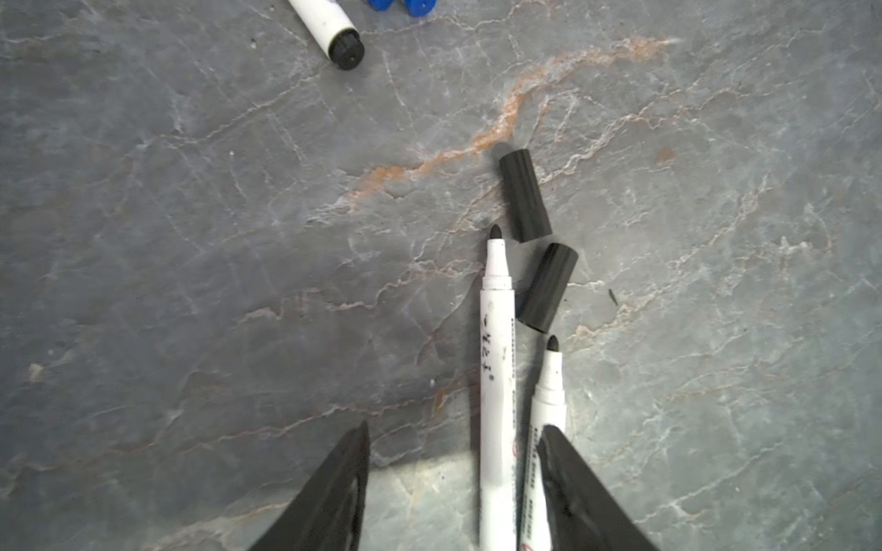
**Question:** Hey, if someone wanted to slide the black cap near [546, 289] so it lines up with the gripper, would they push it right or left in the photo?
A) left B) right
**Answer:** A

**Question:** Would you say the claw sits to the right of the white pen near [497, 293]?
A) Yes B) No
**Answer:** B

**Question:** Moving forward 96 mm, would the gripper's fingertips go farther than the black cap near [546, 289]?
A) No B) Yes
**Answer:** B

